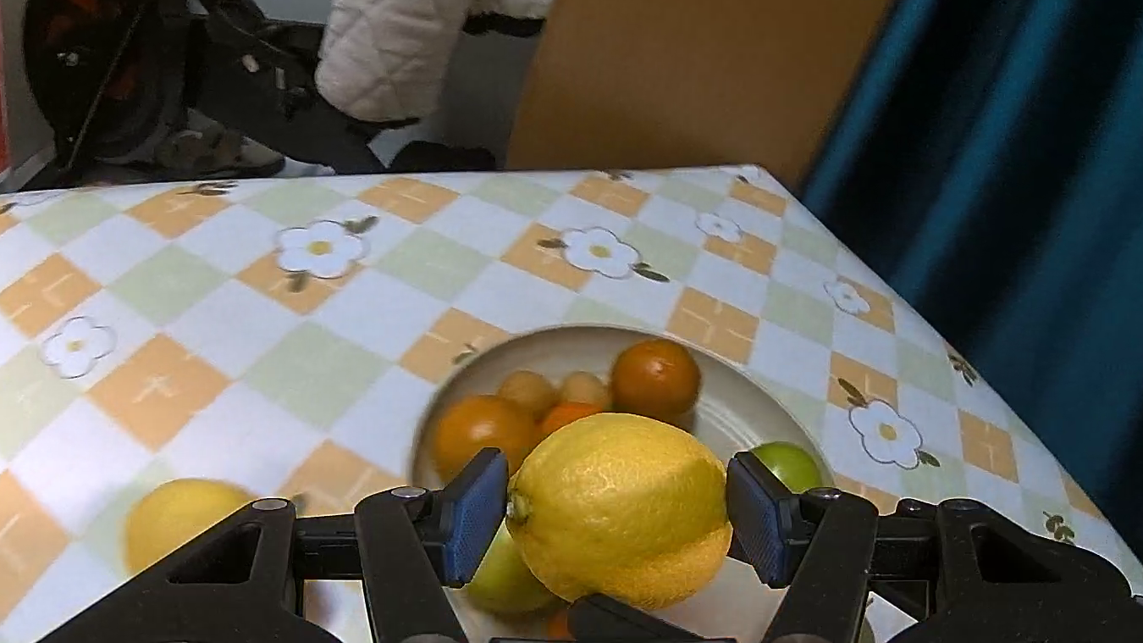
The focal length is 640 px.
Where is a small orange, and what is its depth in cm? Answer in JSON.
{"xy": [476, 424], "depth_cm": 23.5}
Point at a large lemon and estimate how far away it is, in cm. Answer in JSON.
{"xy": [617, 508], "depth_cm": 14.4}
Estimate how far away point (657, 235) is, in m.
0.469
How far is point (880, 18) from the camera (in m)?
0.549
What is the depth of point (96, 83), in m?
0.818
